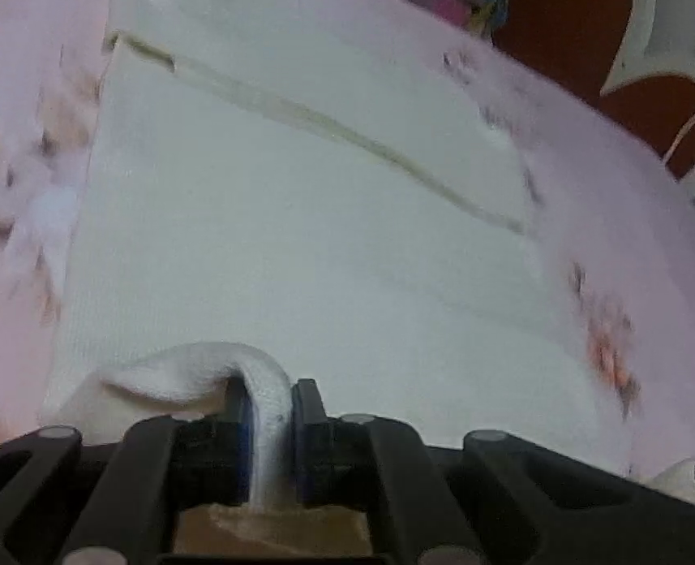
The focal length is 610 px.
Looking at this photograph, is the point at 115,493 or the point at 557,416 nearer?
the point at 115,493

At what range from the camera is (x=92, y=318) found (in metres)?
0.226

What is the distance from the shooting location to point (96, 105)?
29.4 cm

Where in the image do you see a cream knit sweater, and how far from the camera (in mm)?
(289, 216), 337 mm

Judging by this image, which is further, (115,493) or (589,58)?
(589,58)

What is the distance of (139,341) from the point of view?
23.3cm

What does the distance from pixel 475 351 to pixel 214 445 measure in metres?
0.286

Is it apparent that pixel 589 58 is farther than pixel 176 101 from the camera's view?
Yes

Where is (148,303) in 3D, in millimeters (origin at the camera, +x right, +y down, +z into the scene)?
(-84, 9, 246)

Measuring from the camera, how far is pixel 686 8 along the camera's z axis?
1.260 metres

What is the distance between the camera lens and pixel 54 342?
8.21 inches

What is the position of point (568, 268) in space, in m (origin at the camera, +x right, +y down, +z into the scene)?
(0.208, -0.011, 0.536)

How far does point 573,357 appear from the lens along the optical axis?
44.2cm

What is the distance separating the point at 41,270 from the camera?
0.222 metres

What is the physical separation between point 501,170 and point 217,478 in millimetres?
506

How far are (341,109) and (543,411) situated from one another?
0.263 meters

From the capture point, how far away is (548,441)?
359 millimetres

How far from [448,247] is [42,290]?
0.281 meters
